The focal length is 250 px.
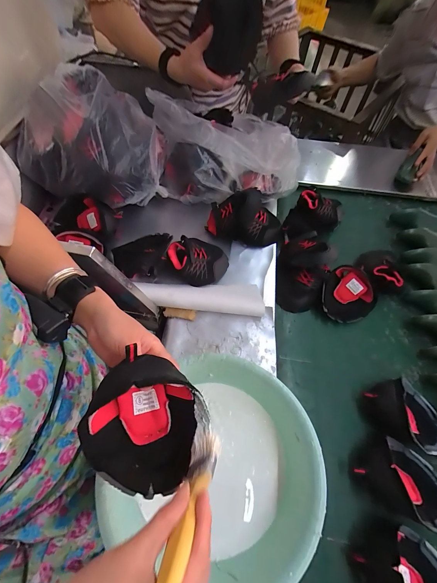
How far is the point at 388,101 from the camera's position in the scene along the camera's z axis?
117.0cm

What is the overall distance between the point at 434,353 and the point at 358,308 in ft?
0.579

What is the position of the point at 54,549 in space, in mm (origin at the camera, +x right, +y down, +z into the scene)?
(-225, 353, 307)

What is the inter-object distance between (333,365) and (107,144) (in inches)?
26.53

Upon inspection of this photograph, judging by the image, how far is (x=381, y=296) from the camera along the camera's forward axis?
0.667 metres

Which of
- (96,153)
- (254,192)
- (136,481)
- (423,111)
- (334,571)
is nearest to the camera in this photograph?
(136,481)

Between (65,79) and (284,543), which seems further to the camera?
(65,79)

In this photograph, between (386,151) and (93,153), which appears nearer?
(93,153)

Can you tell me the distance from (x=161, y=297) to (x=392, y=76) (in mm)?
1368

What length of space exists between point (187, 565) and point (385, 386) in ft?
1.628

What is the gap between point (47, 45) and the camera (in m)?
0.667

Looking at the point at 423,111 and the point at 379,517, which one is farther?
the point at 423,111

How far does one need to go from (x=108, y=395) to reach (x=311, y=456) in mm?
306

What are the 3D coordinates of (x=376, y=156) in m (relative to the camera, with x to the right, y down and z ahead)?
(0.531, -0.447, 0.919)

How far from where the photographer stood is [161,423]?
0.283m

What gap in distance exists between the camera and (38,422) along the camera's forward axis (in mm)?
257

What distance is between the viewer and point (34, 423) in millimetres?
249

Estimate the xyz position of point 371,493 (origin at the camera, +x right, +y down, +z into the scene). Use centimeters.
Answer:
(27.2, 36.2, 42.9)

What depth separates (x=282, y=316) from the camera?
618 millimetres

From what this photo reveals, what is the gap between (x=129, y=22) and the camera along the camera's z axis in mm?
584

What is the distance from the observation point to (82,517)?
1.009 feet

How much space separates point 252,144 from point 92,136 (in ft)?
1.240

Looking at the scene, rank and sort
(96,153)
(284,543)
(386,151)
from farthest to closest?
1. (386,151)
2. (96,153)
3. (284,543)
